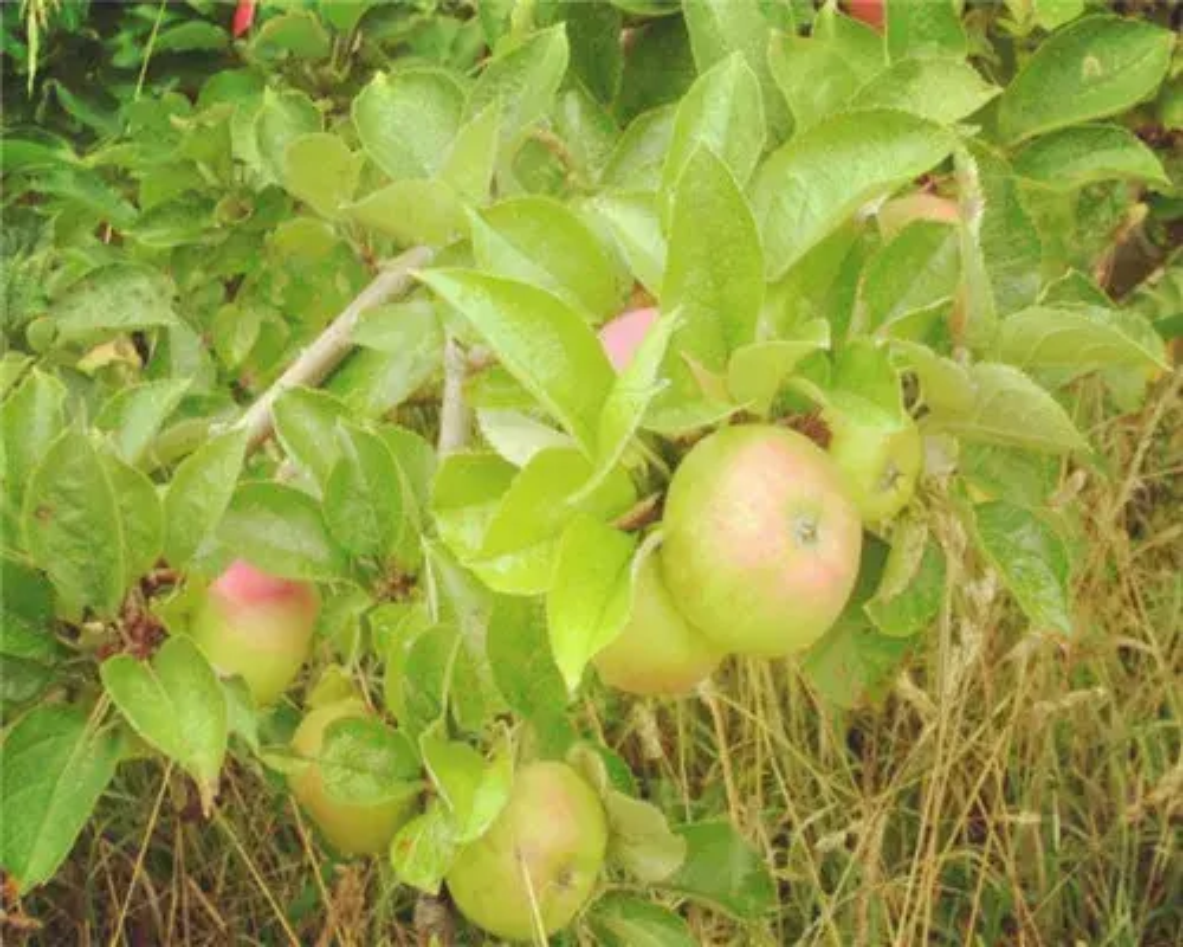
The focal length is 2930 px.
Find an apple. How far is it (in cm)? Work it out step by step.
Position in the image: (760, 540)
Endpoints: (748, 427), (772, 656)
Span in the image = √((772 - 748)² + (656 - 427)²) = 230 px
Physical span ≈ 7.0 cm
Distance = focal length × physical span / span in the image = 2930 × 7.0 / 230 = 89.2 cm
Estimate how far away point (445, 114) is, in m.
1.105
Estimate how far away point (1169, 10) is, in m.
1.389
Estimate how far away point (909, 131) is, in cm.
93.8
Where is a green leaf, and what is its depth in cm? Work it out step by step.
Position in the image: (710, 271)
Endpoints: (699, 396), (715, 157)
Span in the image = √((715 - 699)² + (396 - 157)²) = 240 px
Physical span ≈ 7.4 cm
Distance = focal length × physical span / span in the image = 2930 × 7.4 / 240 = 90.3 cm
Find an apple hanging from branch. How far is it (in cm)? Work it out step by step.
Position in the image: (533, 855)
Endpoints: (488, 931), (583, 780)
Span in the image = √((583 - 488)² + (931 - 780)²) = 178 px
Physical span ≈ 6.2 cm
Distance = focal length × physical span / span in the image = 2930 × 6.2 / 178 = 102.1 cm
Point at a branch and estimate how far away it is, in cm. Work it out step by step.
Position in the image: (332, 342)
Endpoints: (249, 448), (424, 247)
Span in the image = √((424 - 249)² + (448 - 247)²) = 267 px
Physical span ≈ 10.4 cm
Distance = focal length × physical span / span in the image = 2930 × 10.4 / 267 = 114.1 cm
